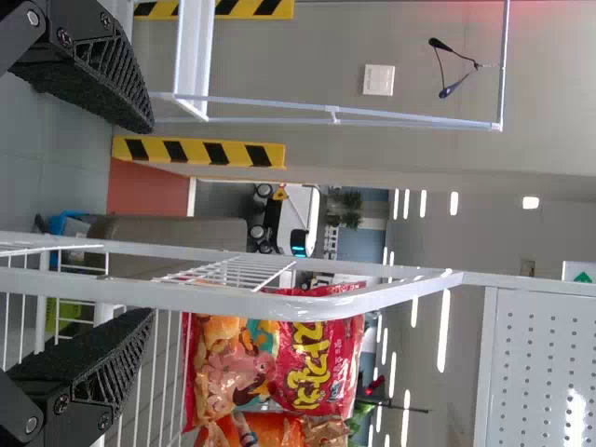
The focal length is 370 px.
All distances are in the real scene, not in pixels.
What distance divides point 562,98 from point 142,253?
62.13 inches

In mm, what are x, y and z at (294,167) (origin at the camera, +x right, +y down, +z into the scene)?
(-11, -224, 1560)

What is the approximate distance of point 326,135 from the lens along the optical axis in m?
1.493

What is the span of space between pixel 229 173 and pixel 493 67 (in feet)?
4.109

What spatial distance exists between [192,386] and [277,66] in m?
1.402

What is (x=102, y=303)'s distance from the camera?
0.237 meters

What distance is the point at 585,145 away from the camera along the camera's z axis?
4.458ft

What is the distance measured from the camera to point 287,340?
40.5 centimetres

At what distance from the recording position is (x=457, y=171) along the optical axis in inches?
56.98

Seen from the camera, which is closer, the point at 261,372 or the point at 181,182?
the point at 261,372

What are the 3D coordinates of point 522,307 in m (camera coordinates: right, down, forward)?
(0.281, 0.110, 0.452)

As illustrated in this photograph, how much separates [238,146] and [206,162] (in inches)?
6.22

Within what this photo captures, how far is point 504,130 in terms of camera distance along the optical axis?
139.5 cm

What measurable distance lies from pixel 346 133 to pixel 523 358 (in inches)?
45.59

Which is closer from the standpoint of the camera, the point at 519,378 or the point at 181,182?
the point at 519,378

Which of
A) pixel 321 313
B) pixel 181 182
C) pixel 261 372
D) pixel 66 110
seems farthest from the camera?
pixel 181 182

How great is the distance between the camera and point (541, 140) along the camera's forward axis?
1.377m

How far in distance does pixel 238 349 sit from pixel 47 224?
1279 mm

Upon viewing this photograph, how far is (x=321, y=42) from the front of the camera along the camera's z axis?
150.5 centimetres

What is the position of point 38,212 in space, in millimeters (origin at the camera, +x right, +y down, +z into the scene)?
(-920, -25, 1288)

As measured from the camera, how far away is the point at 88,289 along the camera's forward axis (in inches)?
9.42

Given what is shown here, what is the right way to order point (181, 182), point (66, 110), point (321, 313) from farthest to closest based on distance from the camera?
point (181, 182)
point (66, 110)
point (321, 313)

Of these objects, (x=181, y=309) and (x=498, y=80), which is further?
(x=498, y=80)
